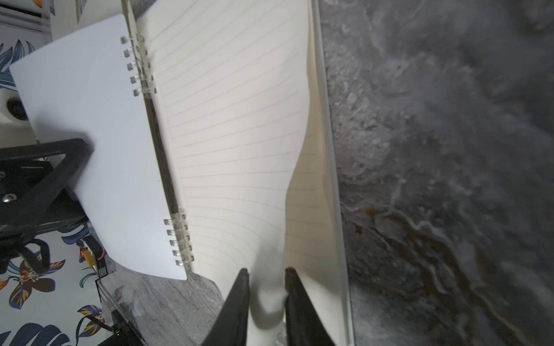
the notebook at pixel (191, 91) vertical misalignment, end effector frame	Up by 7.3 centimeters.
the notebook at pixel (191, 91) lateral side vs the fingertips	Left.
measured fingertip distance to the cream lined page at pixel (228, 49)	11.3 centimeters.
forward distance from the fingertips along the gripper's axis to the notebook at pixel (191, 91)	7.5 centimeters.
